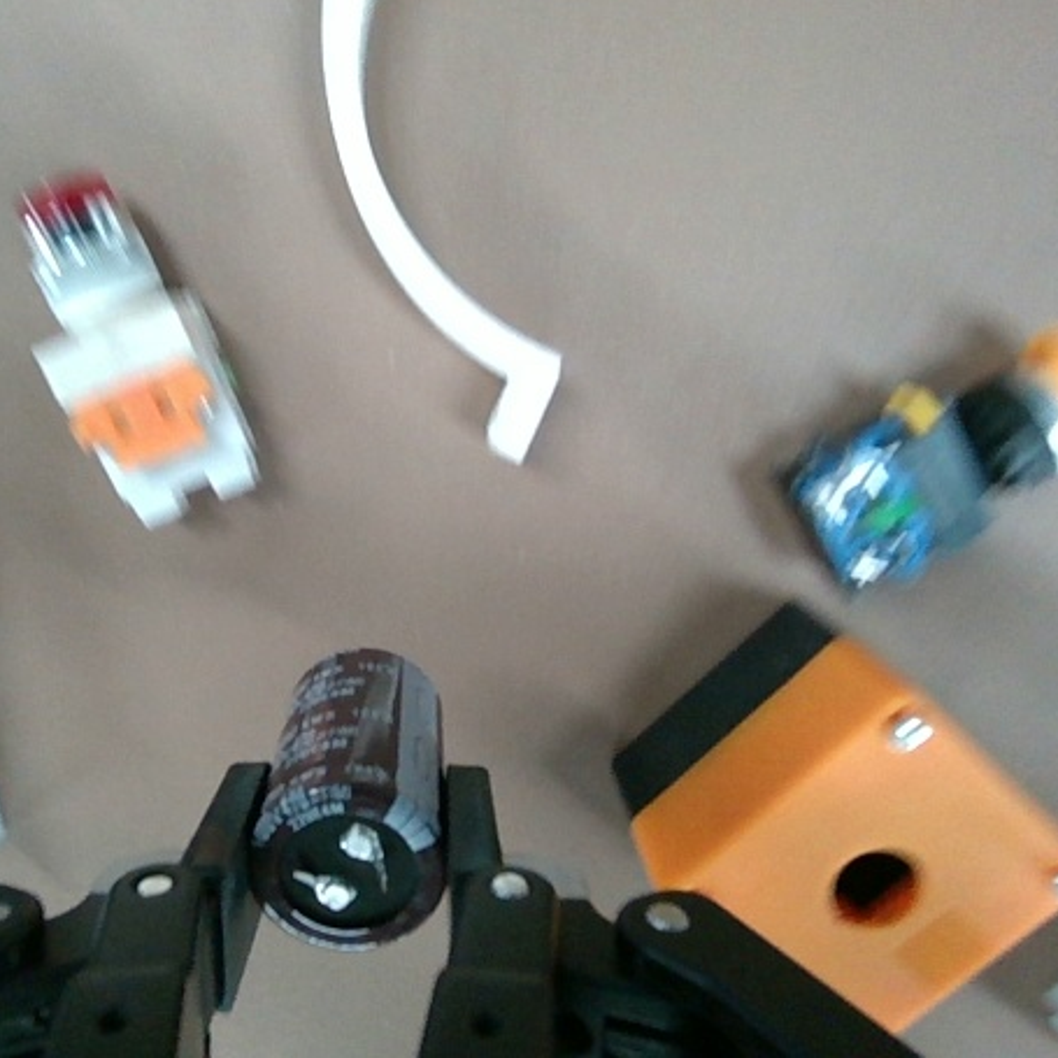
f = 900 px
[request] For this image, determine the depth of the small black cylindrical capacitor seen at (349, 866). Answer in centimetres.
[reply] About 13.7cm
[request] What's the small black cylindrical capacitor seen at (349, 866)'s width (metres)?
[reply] About 0.027m
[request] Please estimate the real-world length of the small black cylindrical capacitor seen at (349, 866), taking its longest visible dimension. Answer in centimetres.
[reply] About 5.3cm
